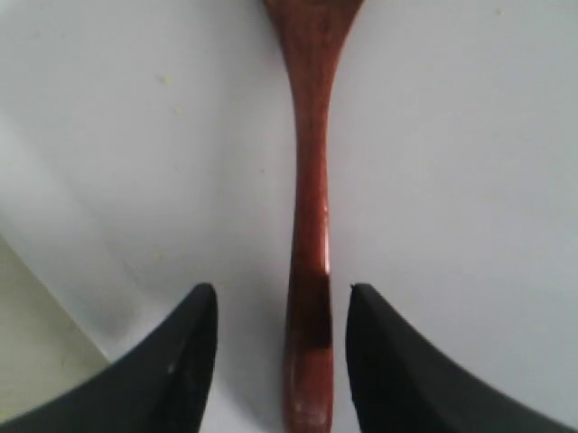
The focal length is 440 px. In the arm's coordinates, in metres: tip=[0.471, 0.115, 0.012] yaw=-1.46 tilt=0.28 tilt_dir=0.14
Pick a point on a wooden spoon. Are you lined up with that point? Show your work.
Wooden spoon: at (312, 27)
Where the gripper would land: (285, 309)
Offset right in the picture ≈ 0.005 m
Offset up in the picture ≈ 0.078 m
Picture right, in the arm's axes = (cos(yaw), sin(yaw)) = (cos(-1.46), sin(-1.46)) = (0.111, -0.994)
Picture up, in the arm's axes = (-sin(yaw), cos(yaw)) = (0.994, 0.111)
Move = offset right · picture right + offset up · picture up = 0.005 · (0.111, -0.994) + 0.078 · (0.994, 0.111) = (0.078, 0.004) m
New position = tip + move = (0.471, 0.115) + (0.078, 0.004) = (0.549, 0.119) m
Length of the move = √(0.078² + 0.004²) = 0.078 m
Lined up (within 0.02 m)? 0.078 ≥ 0.02, so no
